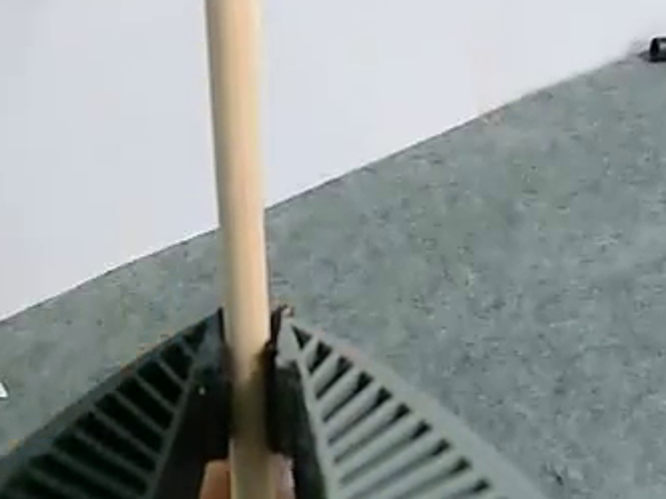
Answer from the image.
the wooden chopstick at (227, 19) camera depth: 4.3 in
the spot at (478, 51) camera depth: 23.3 in
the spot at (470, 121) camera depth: 24.9 in
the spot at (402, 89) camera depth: 22.6 in
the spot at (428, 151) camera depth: 24.0 in
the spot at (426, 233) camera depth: 22.0 in
